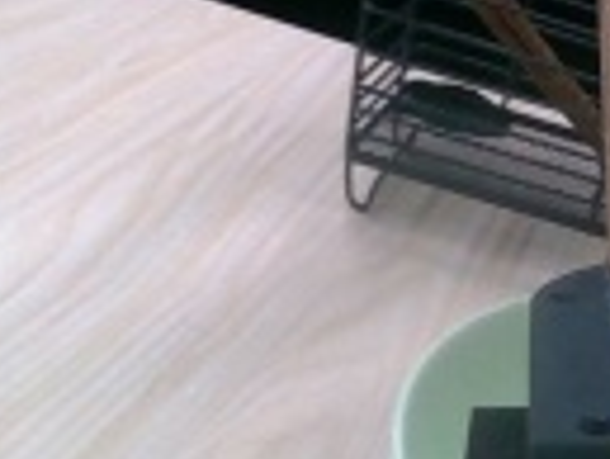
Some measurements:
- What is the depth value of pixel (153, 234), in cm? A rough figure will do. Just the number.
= 42
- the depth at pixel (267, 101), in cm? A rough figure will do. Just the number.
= 53
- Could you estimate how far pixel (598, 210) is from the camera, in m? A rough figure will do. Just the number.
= 0.44
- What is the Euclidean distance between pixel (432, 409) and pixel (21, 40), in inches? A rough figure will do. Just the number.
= 15
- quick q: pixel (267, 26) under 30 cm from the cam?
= no
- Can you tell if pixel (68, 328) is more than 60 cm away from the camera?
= no
